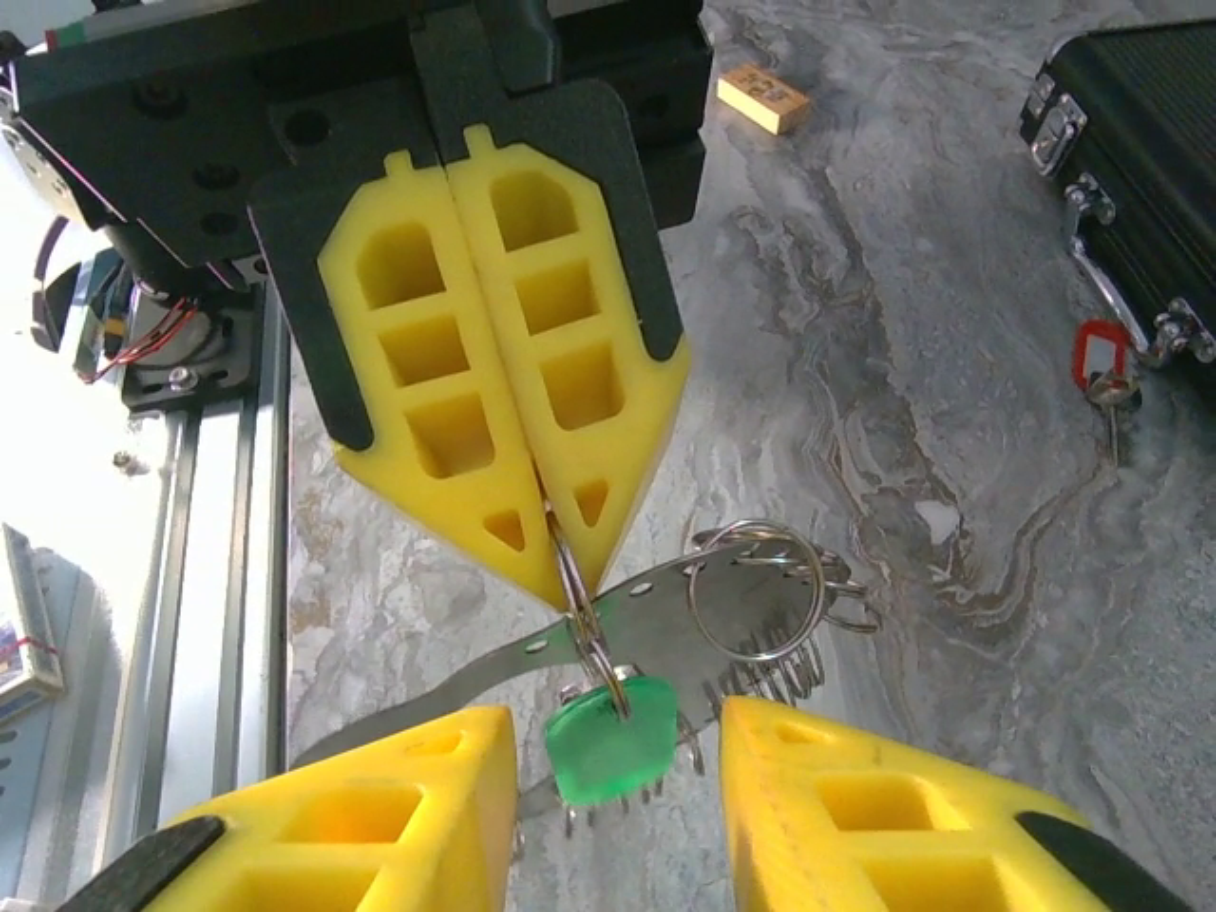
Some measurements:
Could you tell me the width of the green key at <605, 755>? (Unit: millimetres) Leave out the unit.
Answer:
20
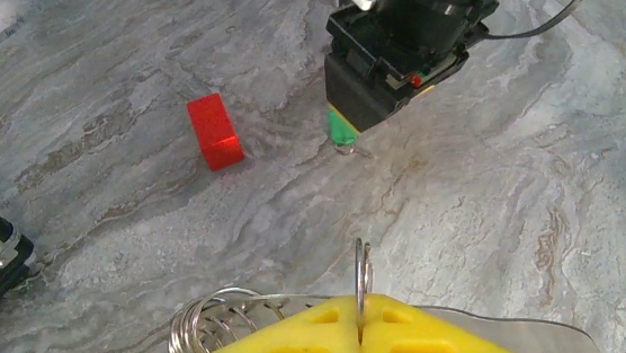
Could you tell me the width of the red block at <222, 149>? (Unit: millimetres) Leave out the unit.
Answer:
29
